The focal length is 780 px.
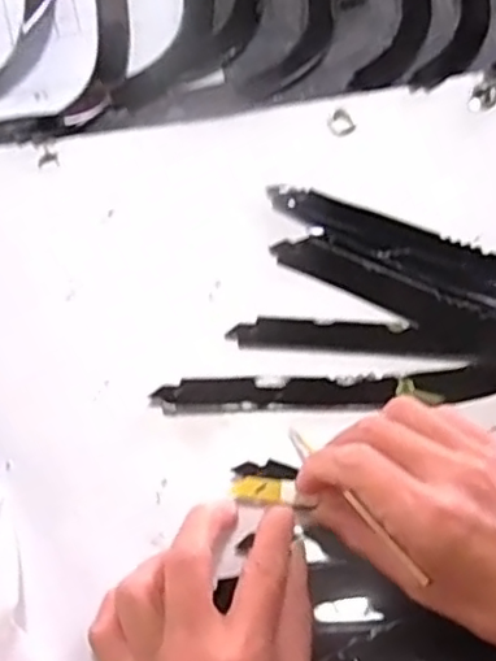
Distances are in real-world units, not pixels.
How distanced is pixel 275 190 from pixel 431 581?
22.4 centimetres

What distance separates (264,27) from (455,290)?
197 millimetres

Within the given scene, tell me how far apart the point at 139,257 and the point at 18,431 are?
109mm

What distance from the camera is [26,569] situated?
344 millimetres

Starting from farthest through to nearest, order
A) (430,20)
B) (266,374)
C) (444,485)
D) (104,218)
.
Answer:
(430,20) → (104,218) → (266,374) → (444,485)

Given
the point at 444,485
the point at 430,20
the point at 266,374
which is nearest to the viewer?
the point at 444,485

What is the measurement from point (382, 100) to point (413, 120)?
0.069ft

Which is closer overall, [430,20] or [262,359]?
[262,359]

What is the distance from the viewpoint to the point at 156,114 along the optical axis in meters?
0.450

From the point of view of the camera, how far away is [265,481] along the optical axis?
0.357 metres

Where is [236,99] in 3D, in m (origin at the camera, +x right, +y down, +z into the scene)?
(-0.006, -0.126, 0.455)

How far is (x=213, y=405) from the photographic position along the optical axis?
1.242 feet

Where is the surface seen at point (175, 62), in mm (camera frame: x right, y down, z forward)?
(-40, -148, 465)

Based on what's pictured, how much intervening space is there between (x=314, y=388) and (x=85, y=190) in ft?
0.533

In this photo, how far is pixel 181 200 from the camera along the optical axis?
42.7 cm

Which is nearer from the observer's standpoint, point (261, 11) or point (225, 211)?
point (225, 211)

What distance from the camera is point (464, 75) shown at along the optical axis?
0.454 meters

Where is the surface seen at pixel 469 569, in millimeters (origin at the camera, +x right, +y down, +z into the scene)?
(83, 90, 282)

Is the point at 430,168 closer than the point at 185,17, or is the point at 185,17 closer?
the point at 430,168

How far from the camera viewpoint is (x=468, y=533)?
27.7cm

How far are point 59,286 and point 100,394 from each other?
64 millimetres

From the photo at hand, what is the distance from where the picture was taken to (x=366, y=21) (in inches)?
18.82

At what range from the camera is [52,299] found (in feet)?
1.335
